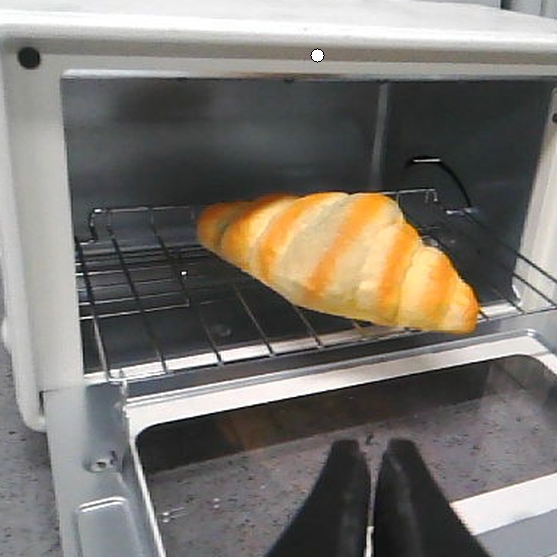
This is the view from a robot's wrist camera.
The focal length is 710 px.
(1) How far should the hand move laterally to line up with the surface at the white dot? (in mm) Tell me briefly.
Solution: Approximately 22 millimeters to the left.
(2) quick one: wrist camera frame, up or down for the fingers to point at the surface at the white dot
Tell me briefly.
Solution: Go up to aim at the surface at the white dot.
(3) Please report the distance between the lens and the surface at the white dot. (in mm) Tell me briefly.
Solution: It's roughly 312 millimeters from the lens.
